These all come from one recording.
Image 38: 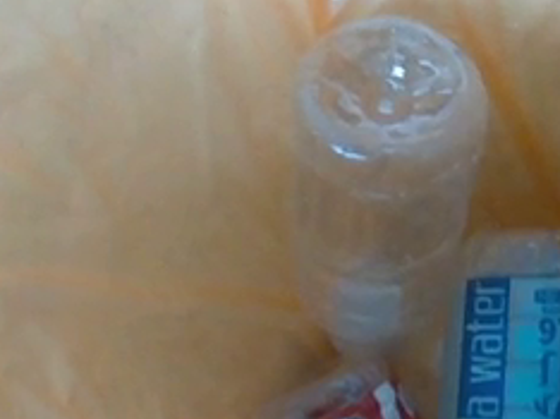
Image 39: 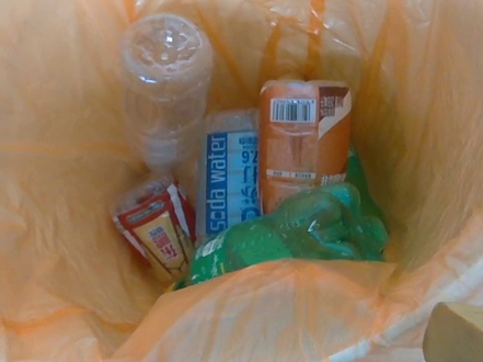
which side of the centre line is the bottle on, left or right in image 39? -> left
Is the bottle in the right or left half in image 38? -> right
